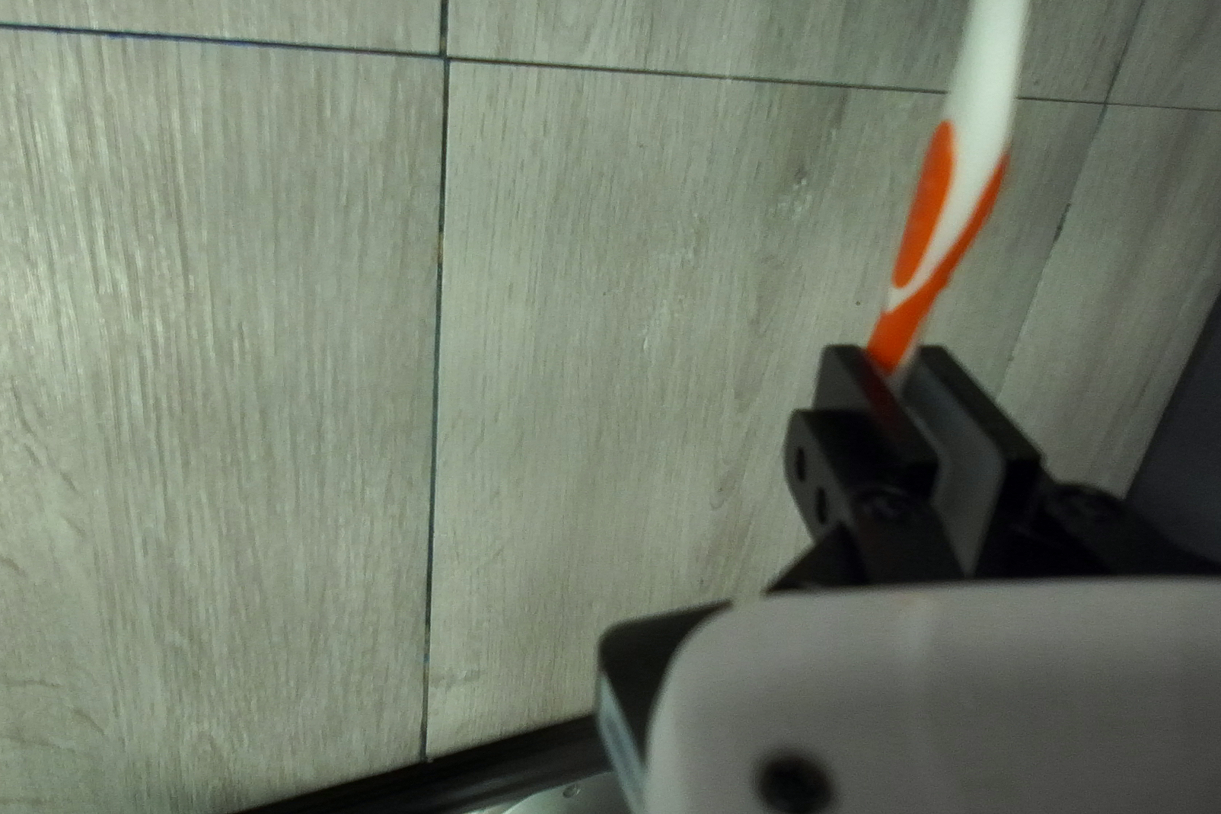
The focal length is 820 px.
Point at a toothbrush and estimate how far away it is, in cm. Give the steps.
Pixel: (964, 167)
Edges: (921, 172), (996, 195)
Size in the image = sqrt((996 - 921)**2 + (195 - 172)**2) = 78 px
Physical size ~ 1.1 cm
Depth = focal length * physical size / size in the image = 820 * 1.1 / 78 = 11.6 cm
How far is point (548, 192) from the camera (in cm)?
28.2
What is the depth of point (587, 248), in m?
0.297
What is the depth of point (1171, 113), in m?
0.392
